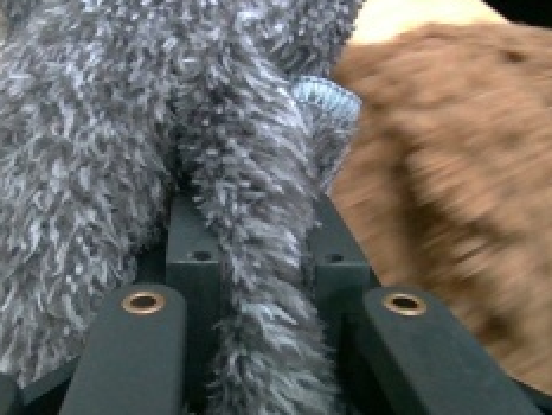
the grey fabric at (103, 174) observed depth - 9.4 cm
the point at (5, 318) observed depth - 8.6 cm
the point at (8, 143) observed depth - 9.4 cm
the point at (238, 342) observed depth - 8.0 cm
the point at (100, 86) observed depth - 9.8 cm
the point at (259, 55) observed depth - 10.5 cm
